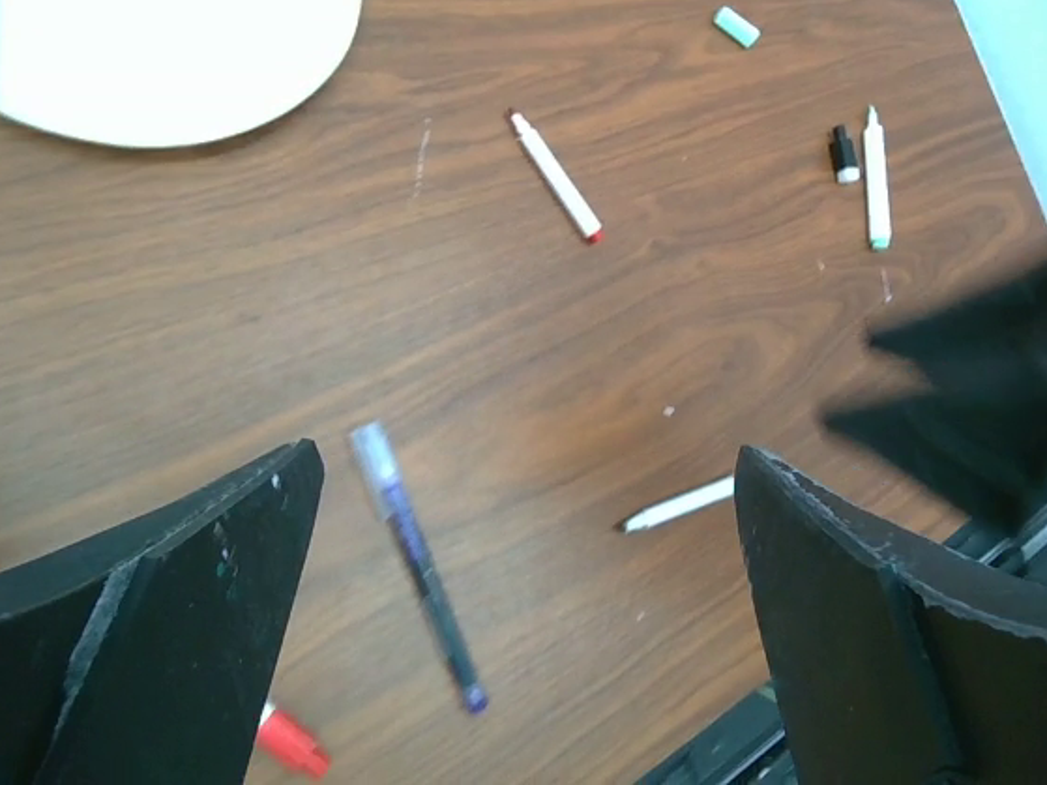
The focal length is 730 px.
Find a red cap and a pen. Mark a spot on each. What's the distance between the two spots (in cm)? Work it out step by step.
Red cap: pixel (283, 739), depth ≈ 29.0 cm
Pen: pixel (371, 446), depth ≈ 33.4 cm
Gap in the image plane ≈ 11.4 cm
Depth gap = 33.4 - 29.0 = 4.4 cm
Total distance = sqrt(gap in the image plane^2 + depth gap^2) = sqrt(11.4^2 + 4.4^2) = 12.2 cm
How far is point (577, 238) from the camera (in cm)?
41.2
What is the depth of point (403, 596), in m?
0.33
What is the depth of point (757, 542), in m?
0.12
